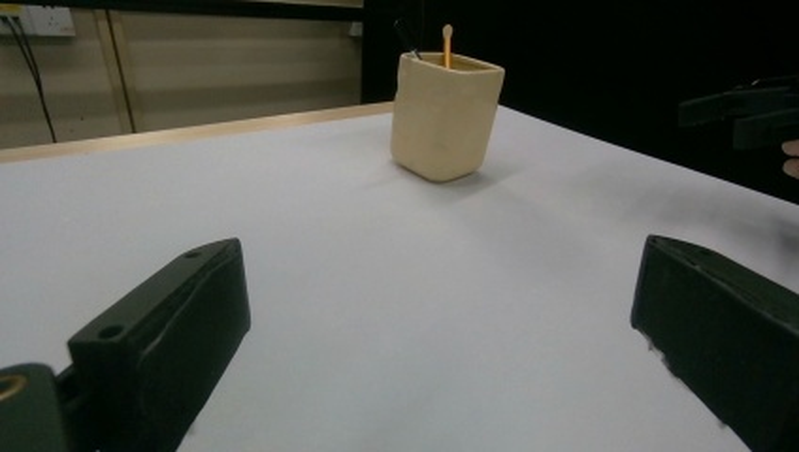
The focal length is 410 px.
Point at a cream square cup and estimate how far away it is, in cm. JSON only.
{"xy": [447, 98], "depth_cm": 36.6}
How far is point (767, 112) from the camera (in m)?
0.355
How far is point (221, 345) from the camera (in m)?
0.077
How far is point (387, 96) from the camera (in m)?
1.468
